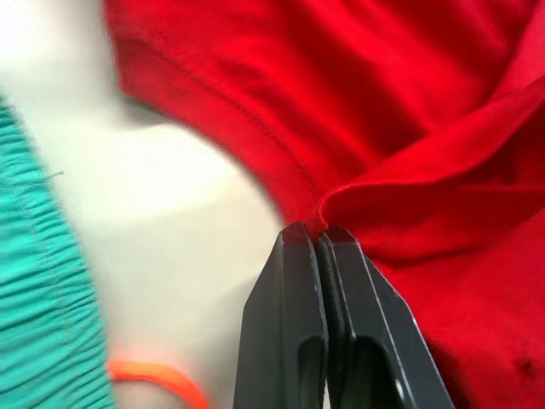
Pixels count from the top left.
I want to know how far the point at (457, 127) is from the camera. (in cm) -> I'd estimate 11.2 cm.
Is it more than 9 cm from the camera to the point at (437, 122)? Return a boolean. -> true
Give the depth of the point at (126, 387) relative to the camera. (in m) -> 0.085 m from the camera.
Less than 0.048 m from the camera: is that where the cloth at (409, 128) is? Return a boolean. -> false
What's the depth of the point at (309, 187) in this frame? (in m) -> About 0.108 m from the camera.
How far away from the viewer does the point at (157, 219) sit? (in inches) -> Looks like 4.0 in.
